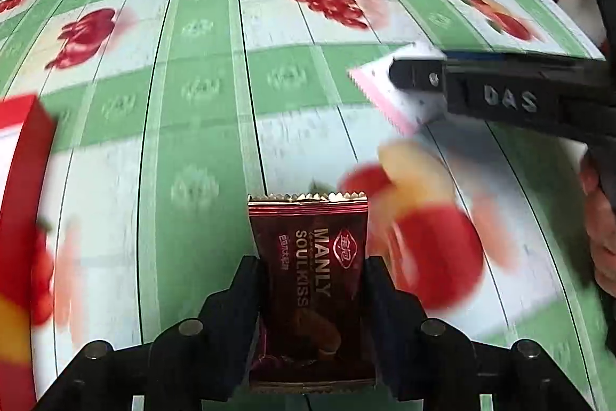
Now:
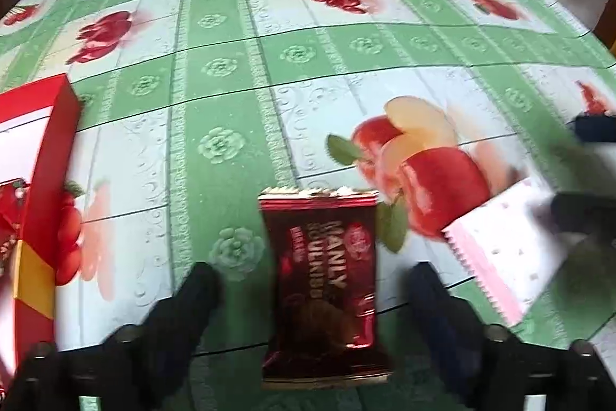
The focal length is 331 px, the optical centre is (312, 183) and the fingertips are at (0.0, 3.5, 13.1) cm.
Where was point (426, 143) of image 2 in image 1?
[420, 201]
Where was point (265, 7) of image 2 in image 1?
[258, 14]
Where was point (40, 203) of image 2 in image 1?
[11, 239]
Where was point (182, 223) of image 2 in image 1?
[151, 275]
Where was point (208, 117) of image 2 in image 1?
[184, 150]
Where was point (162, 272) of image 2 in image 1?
[132, 324]
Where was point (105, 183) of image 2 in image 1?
[76, 221]
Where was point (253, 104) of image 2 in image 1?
[233, 137]
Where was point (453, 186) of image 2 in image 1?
[443, 254]
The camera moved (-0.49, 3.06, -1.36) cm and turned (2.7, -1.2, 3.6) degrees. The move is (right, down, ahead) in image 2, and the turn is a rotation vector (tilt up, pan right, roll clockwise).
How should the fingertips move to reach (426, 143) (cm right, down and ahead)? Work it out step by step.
Match in image 1: (420, 201)
Lens distortion: small
Corrected for the turn = (420, 201) rotated by (-2.7, 1.2, -3.6) degrees = (430, 210)
Parallax in y = 210 − 143 = 67 px
Pixels from centre = 210 − 183 = 27 px
Depth = (focal length × move down − pixels from centre × move ahead) / parallax = (331 × 3.06 − 27 × (-1.36)) / 67 = (1012.86 − (-36.72)) / 67 = 1049.58 / 67 = 15.7 cm
Right of the camera ≈ 5.7 cm
Down from the camera ≈ -2.0 cm
From the fingertips = (right, down, depth) − fingertips = (5.7, -2.0, 15.7) − (0.0, 3.5, 13.1) = (5.7, -5.5, 2.6) cm
Between the fingers? no
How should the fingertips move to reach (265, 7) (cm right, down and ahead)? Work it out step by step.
Match in image 1: (258, 14)
Lens distortion: too large to triangulate
Depth by eye ≈ 24.0 cm
Right of the camera ≈ -3.8 cm
Down from the camera ≈ -14.3 cm
From the fingertips = (right, down, depth) − fingertips = (-3.8, -14.3, 24.0) − (0.0, 3.5, 13.1) = (-3.8, -17.8, 10.9) cm
Between the fingers? no
